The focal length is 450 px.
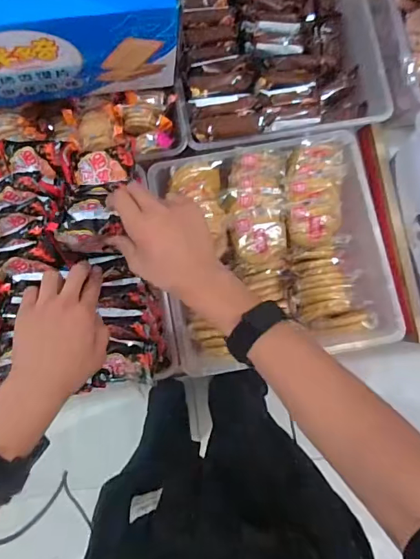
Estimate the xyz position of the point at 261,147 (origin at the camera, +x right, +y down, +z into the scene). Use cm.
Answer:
(6.7, -18.4, 61.3)

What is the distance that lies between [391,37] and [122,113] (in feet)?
1.25

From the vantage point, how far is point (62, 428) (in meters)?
1.30

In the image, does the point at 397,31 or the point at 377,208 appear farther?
the point at 377,208

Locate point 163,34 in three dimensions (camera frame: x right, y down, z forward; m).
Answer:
(-0.052, -0.273, 0.469)

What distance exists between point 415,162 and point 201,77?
312 mm

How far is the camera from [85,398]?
1.36 meters

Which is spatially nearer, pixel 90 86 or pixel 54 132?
pixel 90 86

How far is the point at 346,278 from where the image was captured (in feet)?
2.23

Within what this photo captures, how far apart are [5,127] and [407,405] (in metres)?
1.37

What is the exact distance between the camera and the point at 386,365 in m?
1.49

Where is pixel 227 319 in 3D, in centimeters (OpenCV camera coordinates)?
(1.4, 3.4, 42.8)

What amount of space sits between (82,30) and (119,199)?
19.3cm

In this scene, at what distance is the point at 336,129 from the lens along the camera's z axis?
0.62m

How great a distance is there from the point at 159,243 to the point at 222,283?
7.0 centimetres

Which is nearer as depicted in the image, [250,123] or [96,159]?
[96,159]

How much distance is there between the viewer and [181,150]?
2.012 ft

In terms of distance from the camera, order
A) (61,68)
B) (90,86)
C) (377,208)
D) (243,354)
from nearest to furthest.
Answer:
(243,354) < (61,68) < (90,86) < (377,208)

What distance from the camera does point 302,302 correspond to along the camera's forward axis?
68.2 cm

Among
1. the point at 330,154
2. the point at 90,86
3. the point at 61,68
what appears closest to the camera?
the point at 61,68

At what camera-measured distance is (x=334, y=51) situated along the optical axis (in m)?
0.69

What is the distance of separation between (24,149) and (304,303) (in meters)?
0.44

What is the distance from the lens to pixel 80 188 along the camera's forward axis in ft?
1.68
